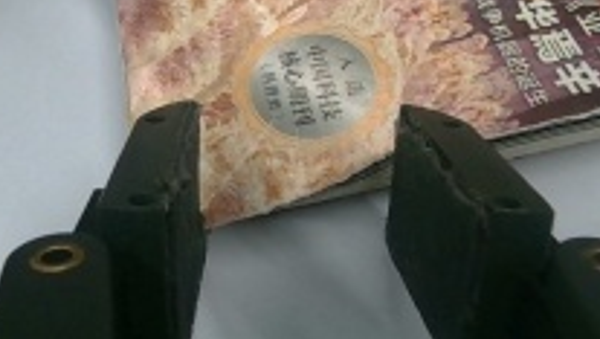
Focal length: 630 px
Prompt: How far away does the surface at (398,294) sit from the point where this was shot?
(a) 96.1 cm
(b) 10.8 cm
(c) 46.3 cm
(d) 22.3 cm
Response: (b)

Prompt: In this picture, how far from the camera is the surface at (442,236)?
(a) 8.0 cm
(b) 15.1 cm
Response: (a)

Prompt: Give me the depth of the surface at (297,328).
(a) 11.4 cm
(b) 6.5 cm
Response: (a)

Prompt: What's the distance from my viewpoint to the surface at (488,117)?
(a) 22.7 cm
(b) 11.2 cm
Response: (b)

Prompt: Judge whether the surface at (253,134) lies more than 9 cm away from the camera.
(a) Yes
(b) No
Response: (a)

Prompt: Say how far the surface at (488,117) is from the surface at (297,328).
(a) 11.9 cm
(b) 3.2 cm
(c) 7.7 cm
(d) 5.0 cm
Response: (d)

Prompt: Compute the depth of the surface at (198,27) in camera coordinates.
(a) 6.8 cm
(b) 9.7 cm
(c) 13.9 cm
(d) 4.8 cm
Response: (c)

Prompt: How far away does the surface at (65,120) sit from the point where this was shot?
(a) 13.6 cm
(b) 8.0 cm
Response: (a)

